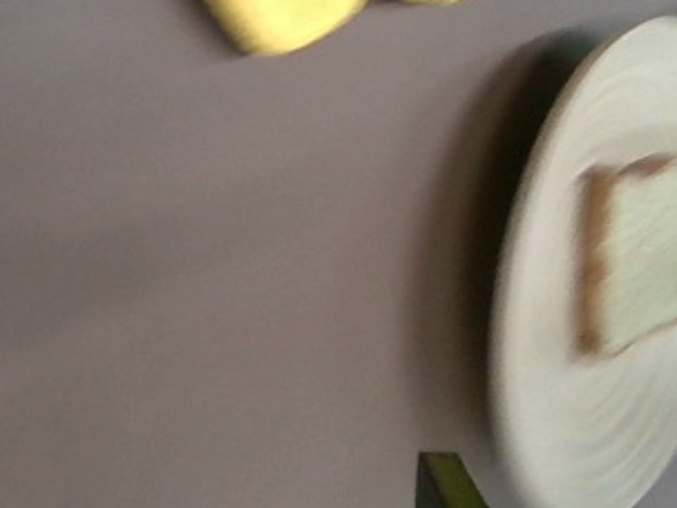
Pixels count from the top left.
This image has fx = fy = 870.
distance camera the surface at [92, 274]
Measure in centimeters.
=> The camera is 29.1 centimeters from the surface at [92, 274].
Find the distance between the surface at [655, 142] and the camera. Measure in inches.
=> About 22.7 inches.
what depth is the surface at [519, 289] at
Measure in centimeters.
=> The camera is 46.8 centimeters from the surface at [519, 289].
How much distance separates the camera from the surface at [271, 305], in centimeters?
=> 36.1 centimeters from the camera.
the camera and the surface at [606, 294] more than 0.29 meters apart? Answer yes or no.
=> Yes
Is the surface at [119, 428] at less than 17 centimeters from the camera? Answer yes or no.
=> No
